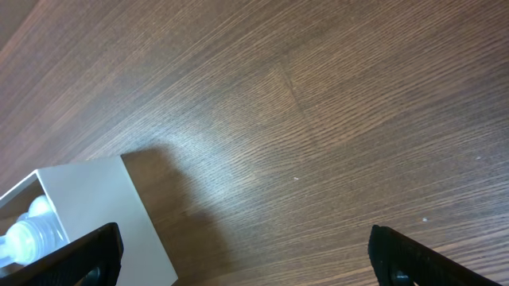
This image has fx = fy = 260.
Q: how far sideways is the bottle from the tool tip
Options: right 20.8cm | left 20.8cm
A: left 20.8cm
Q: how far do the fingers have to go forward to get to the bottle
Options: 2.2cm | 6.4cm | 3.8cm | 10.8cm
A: 10.8cm
